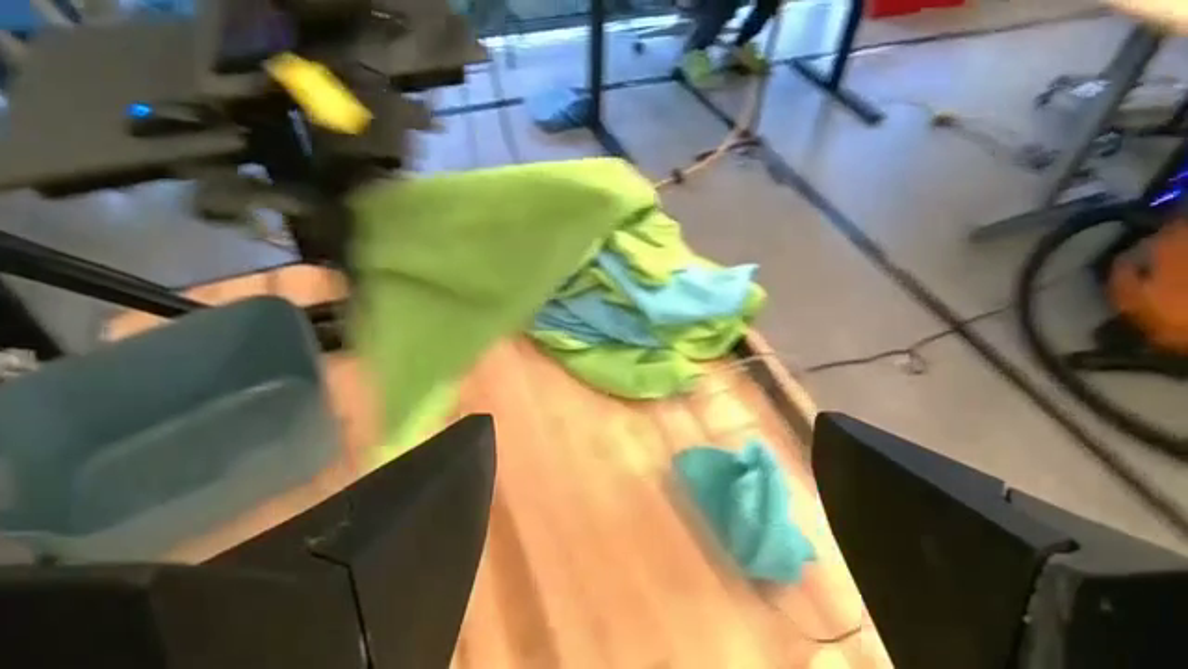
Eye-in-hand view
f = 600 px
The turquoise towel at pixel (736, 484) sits 21.8 in from the camera.
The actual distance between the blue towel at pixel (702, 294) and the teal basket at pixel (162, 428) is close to 24.0 in.
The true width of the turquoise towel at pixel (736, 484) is 3.1 in.
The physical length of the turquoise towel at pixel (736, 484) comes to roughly 5.5 in.
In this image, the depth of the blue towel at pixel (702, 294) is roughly 28.1 in.
